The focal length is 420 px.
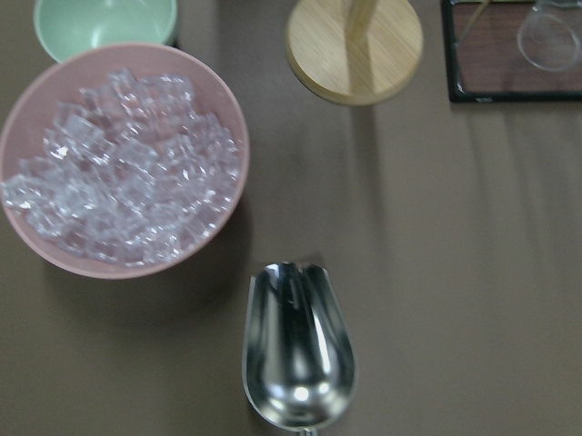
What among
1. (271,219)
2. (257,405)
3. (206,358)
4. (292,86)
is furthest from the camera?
(292,86)

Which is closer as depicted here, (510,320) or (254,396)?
(254,396)

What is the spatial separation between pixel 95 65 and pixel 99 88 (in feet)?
0.062

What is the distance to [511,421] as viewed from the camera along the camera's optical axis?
39.2cm

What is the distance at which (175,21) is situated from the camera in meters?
0.433

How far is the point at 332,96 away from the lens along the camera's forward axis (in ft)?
1.492

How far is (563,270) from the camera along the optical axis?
42.3 cm

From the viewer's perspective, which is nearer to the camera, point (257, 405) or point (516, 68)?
point (257, 405)

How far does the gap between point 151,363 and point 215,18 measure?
377 millimetres

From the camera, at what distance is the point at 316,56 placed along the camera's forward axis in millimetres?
458

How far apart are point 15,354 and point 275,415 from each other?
25.5 cm

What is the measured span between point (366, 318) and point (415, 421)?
0.103m

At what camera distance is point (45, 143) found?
0.357 m

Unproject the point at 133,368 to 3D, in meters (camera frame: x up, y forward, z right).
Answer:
(-0.144, 0.397, -0.150)

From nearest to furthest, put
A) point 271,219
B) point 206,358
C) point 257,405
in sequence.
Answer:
point 257,405, point 206,358, point 271,219

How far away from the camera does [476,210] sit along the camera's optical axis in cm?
43.5

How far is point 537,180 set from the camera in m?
0.442

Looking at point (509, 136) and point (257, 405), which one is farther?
point (509, 136)

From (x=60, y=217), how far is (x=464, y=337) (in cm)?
38.0

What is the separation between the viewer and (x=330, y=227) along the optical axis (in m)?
0.429

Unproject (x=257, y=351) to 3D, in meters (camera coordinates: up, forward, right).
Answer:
(-0.124, 0.384, -0.031)

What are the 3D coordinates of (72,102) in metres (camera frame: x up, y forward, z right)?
(0.101, 0.370, -0.194)

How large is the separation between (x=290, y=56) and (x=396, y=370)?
1.135 feet
